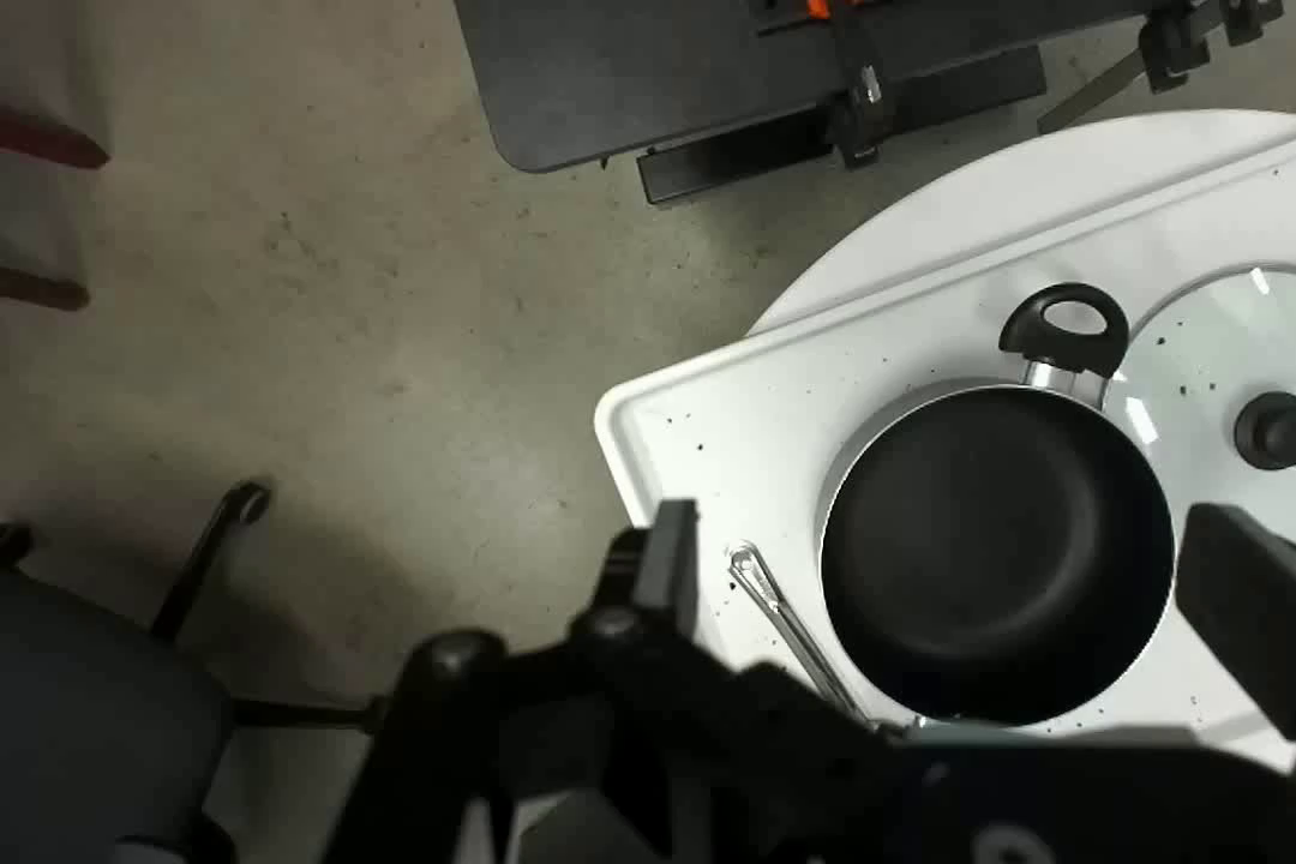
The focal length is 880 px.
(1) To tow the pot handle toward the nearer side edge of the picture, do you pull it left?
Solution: no
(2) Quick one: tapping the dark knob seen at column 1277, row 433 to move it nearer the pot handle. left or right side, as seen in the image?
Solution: right
